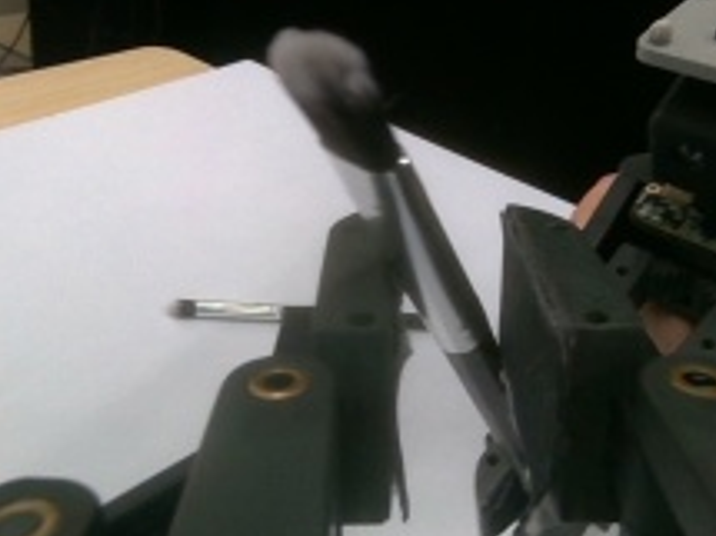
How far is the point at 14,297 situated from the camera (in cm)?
33.1

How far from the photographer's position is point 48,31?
4.396 feet

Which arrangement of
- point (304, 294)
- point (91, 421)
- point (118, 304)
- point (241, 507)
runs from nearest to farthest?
point (241, 507) → point (91, 421) → point (118, 304) → point (304, 294)

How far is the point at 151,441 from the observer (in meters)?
0.283

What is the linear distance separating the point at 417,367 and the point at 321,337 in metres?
0.278

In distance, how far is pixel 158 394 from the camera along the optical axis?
0.303 metres

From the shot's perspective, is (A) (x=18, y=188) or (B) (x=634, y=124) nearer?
(A) (x=18, y=188)

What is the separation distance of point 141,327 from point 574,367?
0.283 metres

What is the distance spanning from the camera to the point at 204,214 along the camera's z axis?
41.7 centimetres

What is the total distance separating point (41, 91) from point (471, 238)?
0.340 m

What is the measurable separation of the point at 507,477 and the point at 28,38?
82.67 inches

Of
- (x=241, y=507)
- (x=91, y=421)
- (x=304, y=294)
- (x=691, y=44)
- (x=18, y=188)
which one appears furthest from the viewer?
(x=18, y=188)

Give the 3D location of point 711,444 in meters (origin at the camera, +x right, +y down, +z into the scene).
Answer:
(0.030, 0.015, 0.061)

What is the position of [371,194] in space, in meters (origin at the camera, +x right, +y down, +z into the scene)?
(0.002, -0.008, 0.082)

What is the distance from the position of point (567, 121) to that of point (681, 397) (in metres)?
0.994

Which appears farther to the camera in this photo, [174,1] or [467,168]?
[174,1]

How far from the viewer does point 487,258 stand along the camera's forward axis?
439 mm

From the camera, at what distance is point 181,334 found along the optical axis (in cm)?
33.5

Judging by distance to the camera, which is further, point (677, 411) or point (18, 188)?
point (18, 188)

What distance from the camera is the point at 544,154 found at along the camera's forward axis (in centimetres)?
104.2

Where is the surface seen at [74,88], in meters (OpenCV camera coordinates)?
(-0.218, -0.139, 0.555)

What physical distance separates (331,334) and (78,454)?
23.0 cm

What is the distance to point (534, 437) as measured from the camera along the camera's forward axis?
0.087 metres
